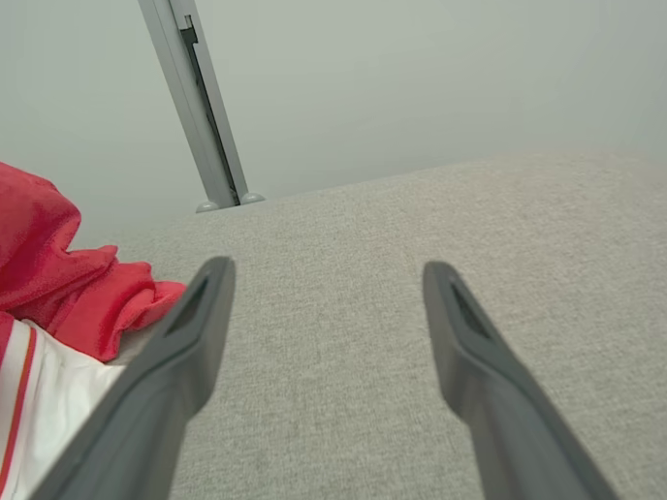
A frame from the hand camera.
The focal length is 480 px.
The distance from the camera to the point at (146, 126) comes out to 678 mm.
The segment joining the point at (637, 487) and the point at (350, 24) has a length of 600 mm.
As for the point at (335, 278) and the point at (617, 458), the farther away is the point at (335, 278).
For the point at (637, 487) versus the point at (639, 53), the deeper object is the point at (639, 53).
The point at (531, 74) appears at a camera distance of 665 mm.
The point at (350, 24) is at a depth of 624 mm.
